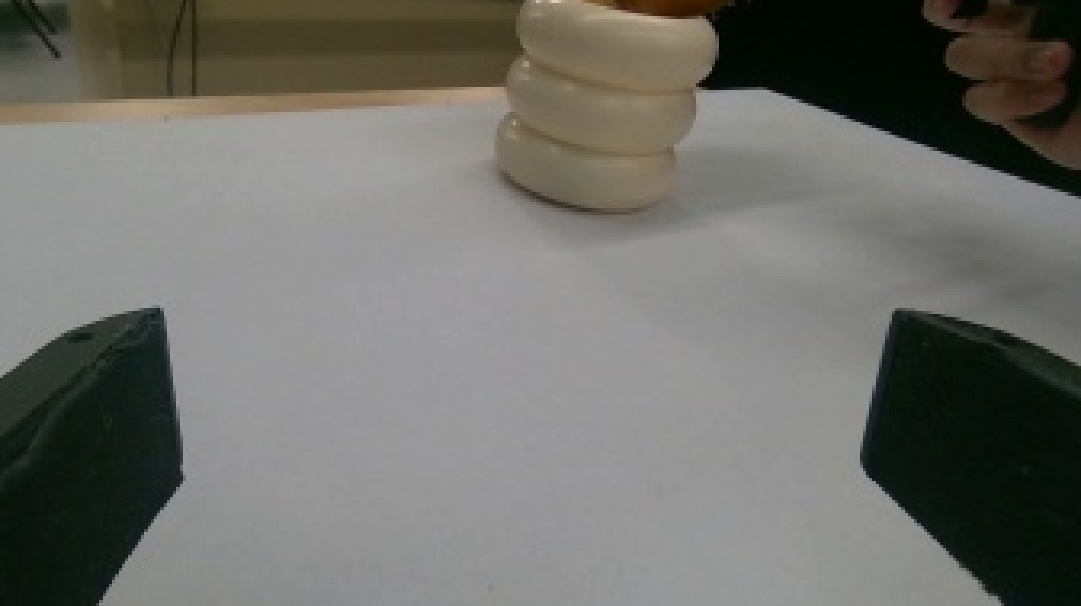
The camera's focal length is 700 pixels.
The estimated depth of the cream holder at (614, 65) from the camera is 330 mm.
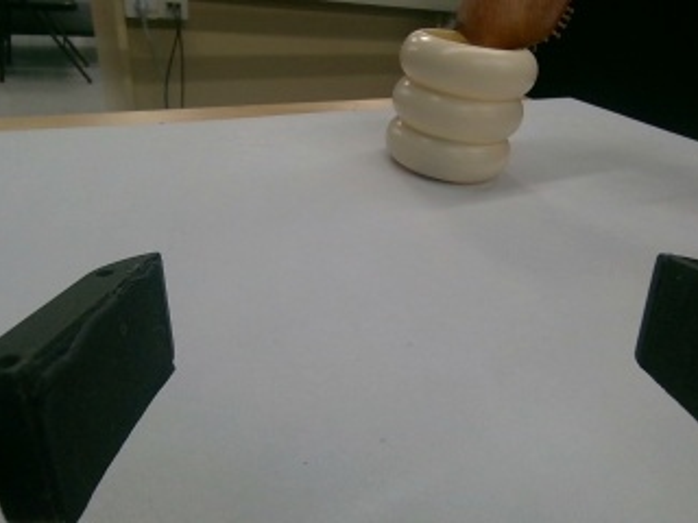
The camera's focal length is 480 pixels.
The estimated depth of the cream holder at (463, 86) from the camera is 330 mm.
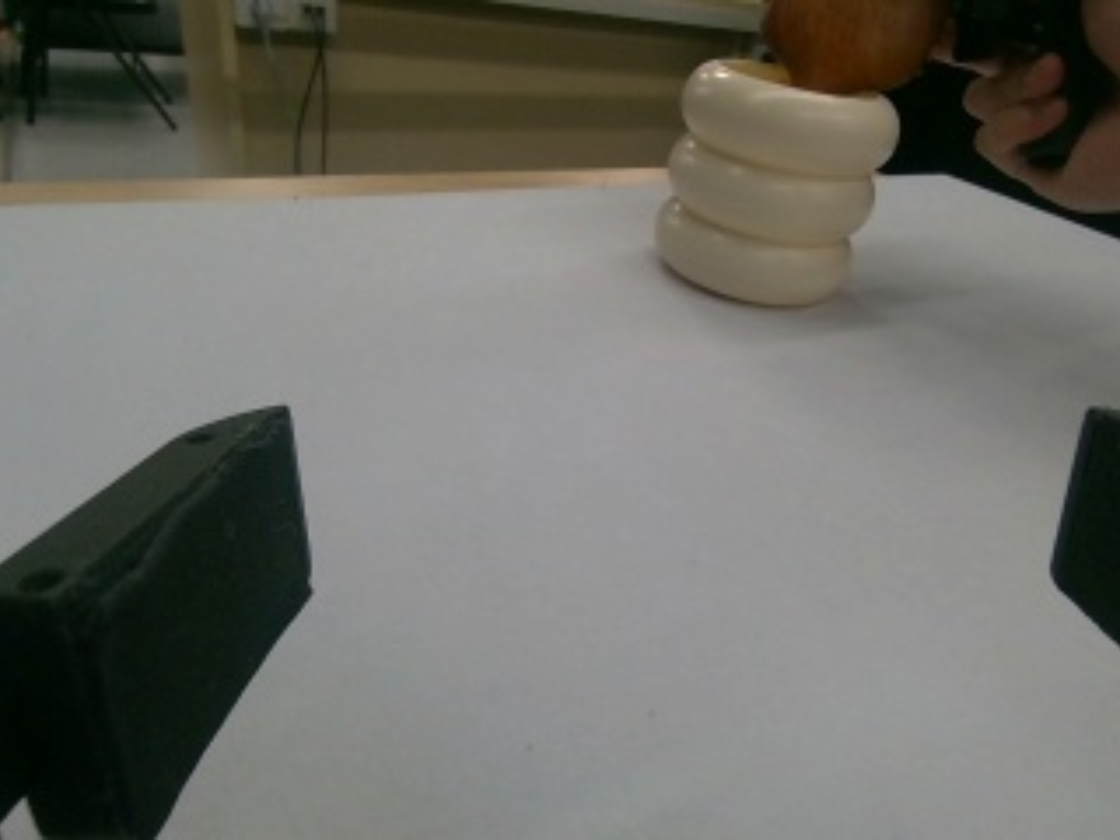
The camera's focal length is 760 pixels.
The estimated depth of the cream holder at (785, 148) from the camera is 332 mm.
